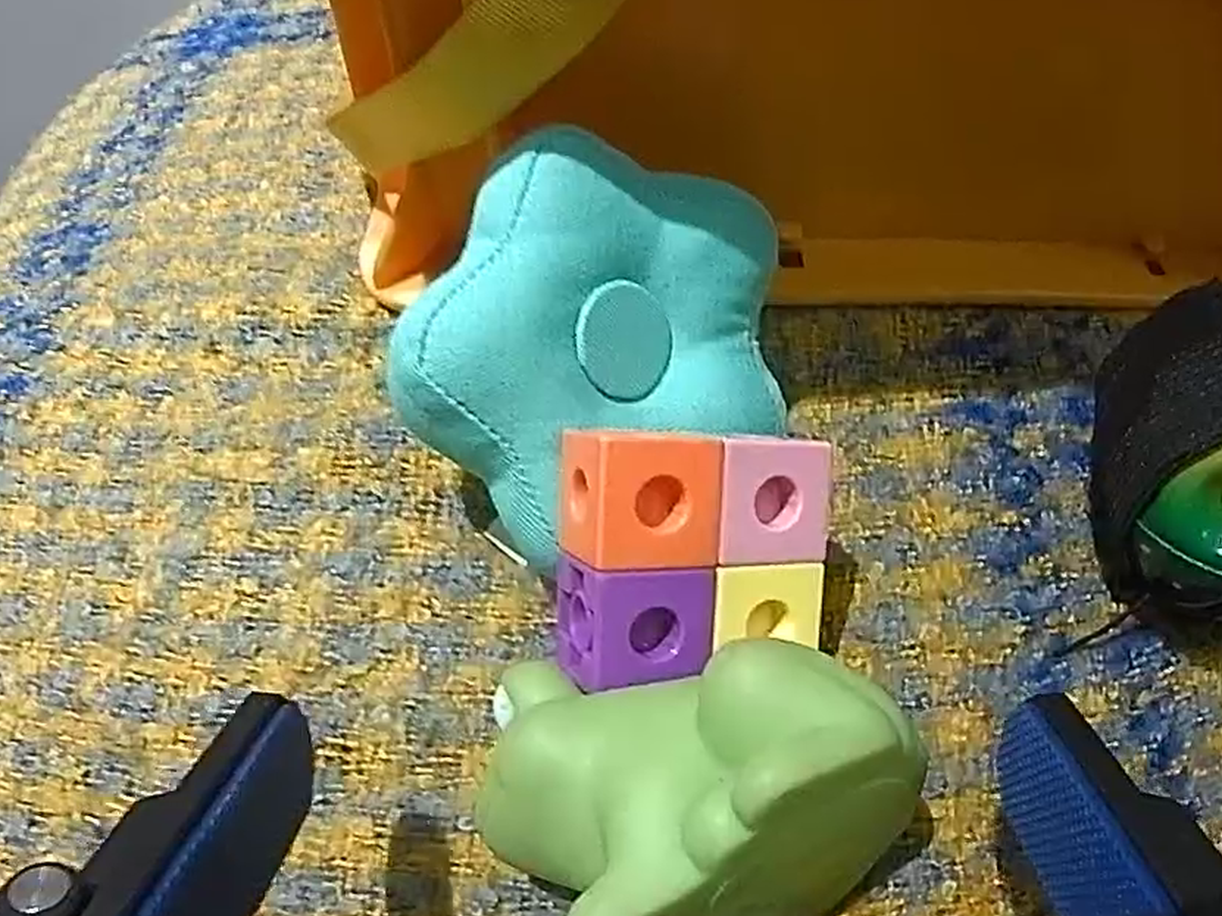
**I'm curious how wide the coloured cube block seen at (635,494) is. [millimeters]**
25 mm wide.

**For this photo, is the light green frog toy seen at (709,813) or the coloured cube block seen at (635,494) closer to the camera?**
The light green frog toy is closer to the camera.

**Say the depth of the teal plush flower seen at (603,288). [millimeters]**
The depth is 151 mm.

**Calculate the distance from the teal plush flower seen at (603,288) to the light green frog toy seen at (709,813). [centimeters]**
Estimated: 9 cm.

